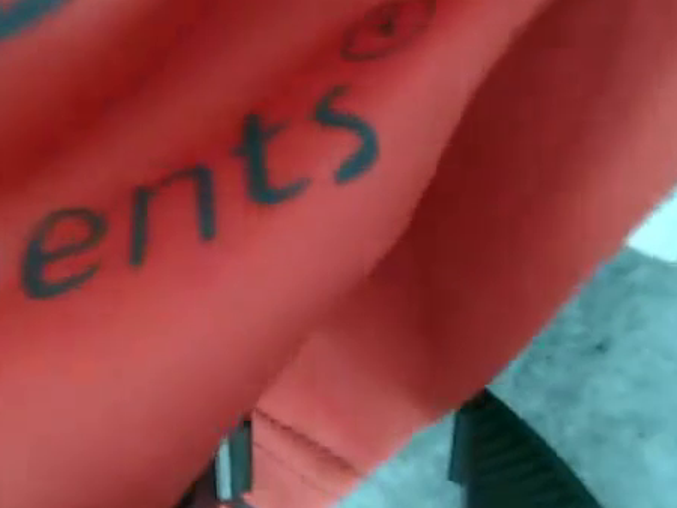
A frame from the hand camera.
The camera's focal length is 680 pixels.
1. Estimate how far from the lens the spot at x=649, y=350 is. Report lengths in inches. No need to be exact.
5 inches
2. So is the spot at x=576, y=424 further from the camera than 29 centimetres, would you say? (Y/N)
N
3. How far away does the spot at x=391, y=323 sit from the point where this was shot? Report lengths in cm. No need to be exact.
11 centimetres
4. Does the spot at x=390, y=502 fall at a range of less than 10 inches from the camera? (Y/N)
Y
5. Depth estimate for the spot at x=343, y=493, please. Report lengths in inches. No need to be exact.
5 inches
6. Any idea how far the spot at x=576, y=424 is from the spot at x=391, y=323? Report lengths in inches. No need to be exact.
2 inches
